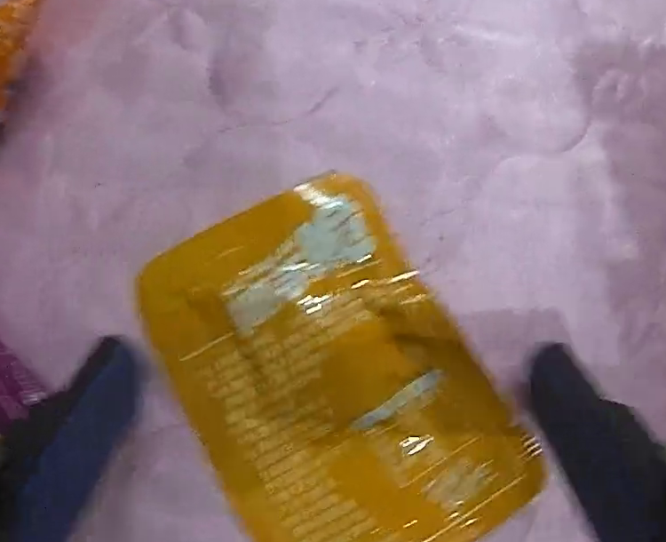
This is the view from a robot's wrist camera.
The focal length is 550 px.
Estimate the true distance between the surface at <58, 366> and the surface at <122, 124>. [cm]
Approx. 6.6 centimetres

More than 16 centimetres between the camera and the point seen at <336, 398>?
No

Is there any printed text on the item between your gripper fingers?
Yes, there is.

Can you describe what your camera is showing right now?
A shiny yellow-orange package with rounded corners and blocks of small print lies tilted on a pale pinkish-purple, slightly wrinkled surface. Two dark gripper fingers reach in from the lower left and lower right, on either side of it. Bits of an orange item and a purple item show at the left edge.

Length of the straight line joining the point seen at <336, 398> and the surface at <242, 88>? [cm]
Approx. 8.4 centimetres

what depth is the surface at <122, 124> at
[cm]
Approx. 13.5 centimetres

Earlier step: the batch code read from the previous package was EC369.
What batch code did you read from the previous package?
The batch code on the previous package was EC369.

